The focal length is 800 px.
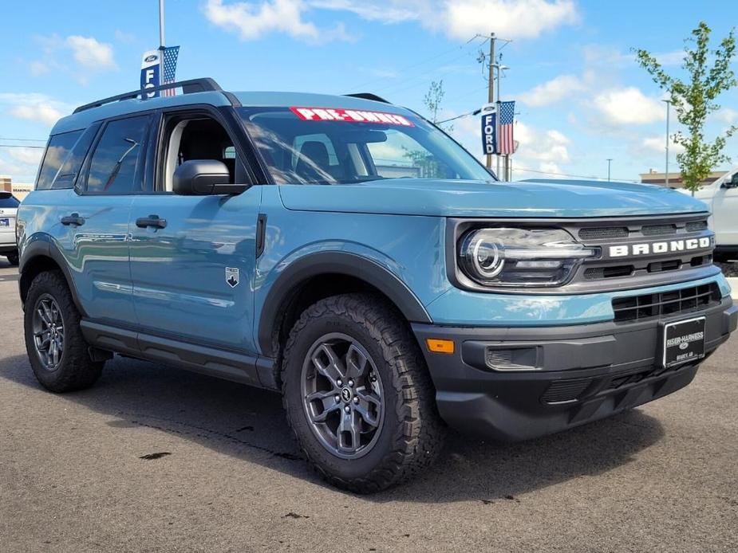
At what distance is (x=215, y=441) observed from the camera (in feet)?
14.5

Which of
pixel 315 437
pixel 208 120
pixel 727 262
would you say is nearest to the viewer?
pixel 315 437

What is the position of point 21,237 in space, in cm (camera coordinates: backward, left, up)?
(-598, 261, 29)

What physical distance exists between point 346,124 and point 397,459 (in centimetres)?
210

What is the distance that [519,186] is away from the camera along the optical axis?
3.65m

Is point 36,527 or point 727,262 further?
point 727,262

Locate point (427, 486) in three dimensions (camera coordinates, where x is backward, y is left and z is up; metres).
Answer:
(-3.64, -0.27, -0.96)

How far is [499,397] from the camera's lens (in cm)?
318

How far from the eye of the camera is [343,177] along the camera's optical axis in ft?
13.8

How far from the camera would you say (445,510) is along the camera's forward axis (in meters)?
3.36

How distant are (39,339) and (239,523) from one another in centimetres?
326

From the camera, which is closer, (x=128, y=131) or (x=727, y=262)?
(x=128, y=131)

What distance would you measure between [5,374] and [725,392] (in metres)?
5.41

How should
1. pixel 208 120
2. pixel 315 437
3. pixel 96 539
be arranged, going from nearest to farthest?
pixel 96 539 → pixel 315 437 → pixel 208 120

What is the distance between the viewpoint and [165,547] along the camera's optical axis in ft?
10.0

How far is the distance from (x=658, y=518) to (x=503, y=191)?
4.79 ft

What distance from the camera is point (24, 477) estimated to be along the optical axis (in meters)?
3.88

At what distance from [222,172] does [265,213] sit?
38cm

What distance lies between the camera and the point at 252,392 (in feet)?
18.2

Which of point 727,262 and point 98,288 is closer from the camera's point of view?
point 98,288

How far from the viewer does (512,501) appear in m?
3.44

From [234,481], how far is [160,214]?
1626 millimetres

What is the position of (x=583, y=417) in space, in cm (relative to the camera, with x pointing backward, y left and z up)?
(-340, -91, -60)
